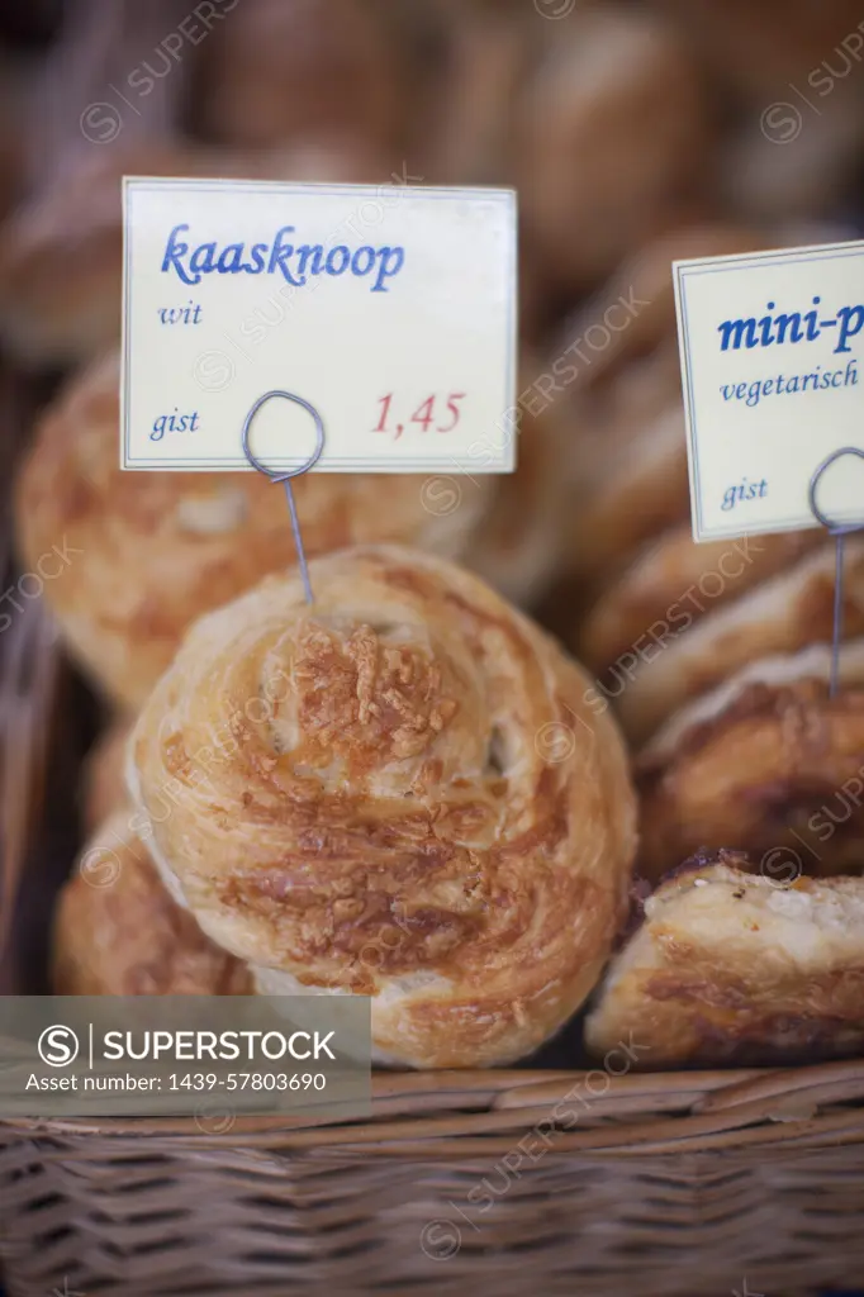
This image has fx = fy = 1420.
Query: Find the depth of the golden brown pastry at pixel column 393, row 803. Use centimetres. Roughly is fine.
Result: ~27 cm
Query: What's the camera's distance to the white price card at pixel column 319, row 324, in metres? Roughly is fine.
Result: ~0.28 m
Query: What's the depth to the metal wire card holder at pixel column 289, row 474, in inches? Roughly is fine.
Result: ~11 in
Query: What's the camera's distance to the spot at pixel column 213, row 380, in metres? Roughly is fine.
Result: ~0.28 m
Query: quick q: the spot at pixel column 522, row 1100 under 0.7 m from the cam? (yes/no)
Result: yes
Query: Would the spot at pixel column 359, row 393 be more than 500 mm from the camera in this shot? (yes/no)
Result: no
